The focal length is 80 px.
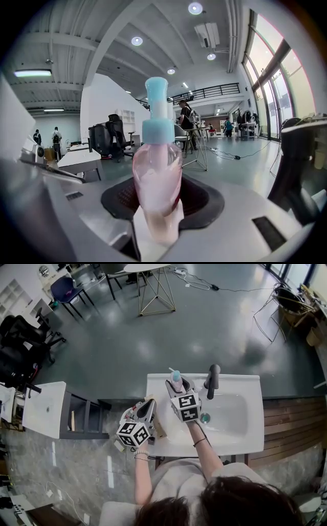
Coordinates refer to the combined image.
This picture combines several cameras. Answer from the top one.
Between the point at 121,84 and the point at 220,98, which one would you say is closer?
the point at 220,98

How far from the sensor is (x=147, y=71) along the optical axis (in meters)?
5.483

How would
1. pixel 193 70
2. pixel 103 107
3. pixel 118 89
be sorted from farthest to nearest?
pixel 193 70
pixel 118 89
pixel 103 107

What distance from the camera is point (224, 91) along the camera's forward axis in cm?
407.3

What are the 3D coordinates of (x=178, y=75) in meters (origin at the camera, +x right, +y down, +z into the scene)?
(1.379, -5.055, 5.574)

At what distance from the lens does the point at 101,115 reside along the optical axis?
2.549m

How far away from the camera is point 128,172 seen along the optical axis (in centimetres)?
122.1

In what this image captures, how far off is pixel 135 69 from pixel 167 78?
287.6 centimetres

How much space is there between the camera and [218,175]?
2.878ft

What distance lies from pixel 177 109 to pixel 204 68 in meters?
3.915

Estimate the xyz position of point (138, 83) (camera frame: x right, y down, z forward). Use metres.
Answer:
(-2.384, -5.110, 6.638)

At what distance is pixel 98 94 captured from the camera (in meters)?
2.381

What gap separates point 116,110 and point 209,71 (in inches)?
263.78

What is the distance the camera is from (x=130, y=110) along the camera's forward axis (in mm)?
3867

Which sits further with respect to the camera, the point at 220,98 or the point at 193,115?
the point at 220,98

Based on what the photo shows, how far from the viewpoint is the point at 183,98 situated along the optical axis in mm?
6204

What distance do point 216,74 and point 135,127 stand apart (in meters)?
6.675
